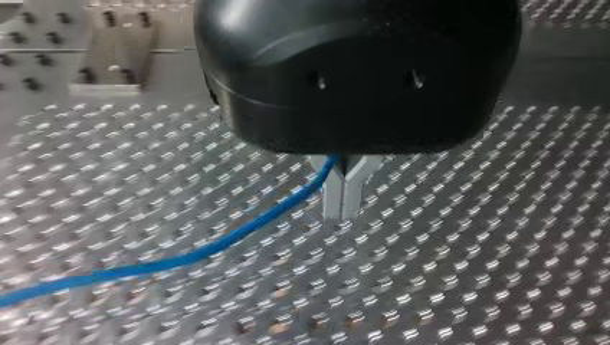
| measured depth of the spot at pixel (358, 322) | 243 millimeters |
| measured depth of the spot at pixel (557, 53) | 418 millimeters |
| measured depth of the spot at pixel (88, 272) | 249 millimeters |
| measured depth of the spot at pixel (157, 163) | 301 millimeters |
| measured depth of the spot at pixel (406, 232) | 282 millimeters |
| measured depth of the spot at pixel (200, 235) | 269 millimeters |
